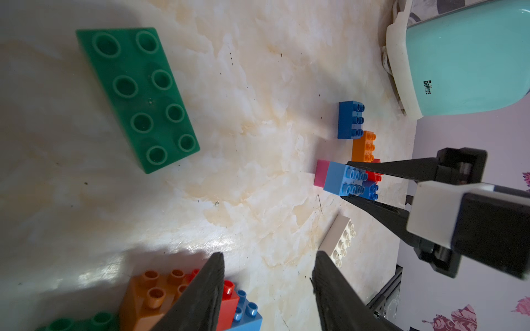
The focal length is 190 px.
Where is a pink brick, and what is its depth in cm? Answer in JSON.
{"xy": [321, 173], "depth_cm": 22.5}
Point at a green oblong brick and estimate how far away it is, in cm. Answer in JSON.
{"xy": [137, 97], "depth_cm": 8.8}
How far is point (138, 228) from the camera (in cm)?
11.0
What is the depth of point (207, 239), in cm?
14.1
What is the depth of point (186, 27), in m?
0.117
